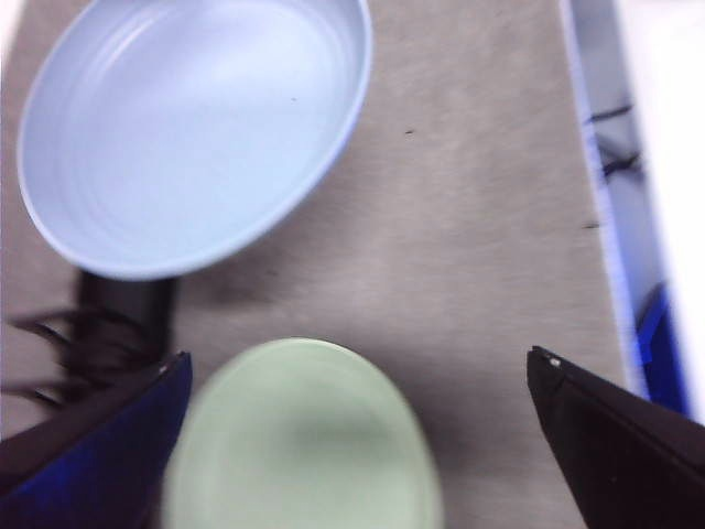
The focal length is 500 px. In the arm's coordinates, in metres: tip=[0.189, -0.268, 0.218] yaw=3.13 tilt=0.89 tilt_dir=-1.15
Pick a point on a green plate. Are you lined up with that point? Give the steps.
Green plate: at (338, 454)
Going straight down, the gripper lands at: (524, 436)
Gap right in the picture ≈ -0.122 m
Gap up in the picture ≈ -0.007 m
Picture right, in the arm's axes = (cos(yaw), sin(yaw)) = (cos(3.13), sin(3.13)) = (-1.000, 0.012)
Picture up, in the arm's axes = (-sin(yaw), cos(yaw)) = (-0.012, -1.000)
Move = gap right × picture right + gap up × picture up = -0.122 × (-1.000, 0.012) + (-0.007) × (-0.012, -1.000) = (0.122, 0.006) m
Target = tip + move = (0.189, -0.268) + (0.122, 0.006) = (0.311, -0.262) m
Length of the move = √(0.122² + 0.006²) = 0.122 m
Lined up (within 0.02 m)? 0.122 ≥ 0.02, so no
